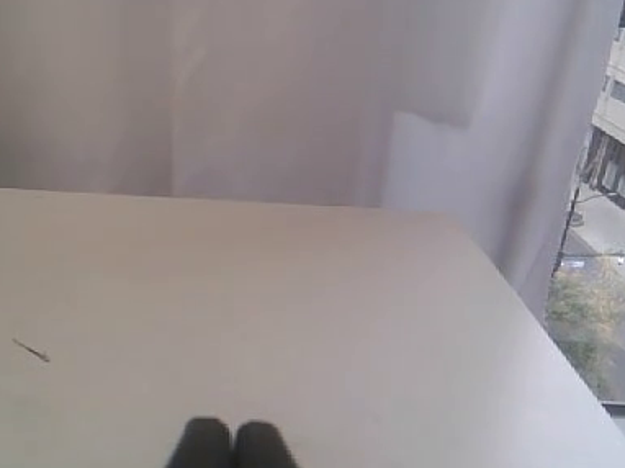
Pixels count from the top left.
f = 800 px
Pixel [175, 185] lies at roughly 733 mm from the camera.
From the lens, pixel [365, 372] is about 484 mm away.
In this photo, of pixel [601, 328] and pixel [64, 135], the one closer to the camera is pixel [64, 135].
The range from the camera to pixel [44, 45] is 664 mm.
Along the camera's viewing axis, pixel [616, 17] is 718 mm out.
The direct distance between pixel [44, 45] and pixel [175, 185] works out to 166 mm.
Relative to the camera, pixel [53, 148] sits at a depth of 703 mm.
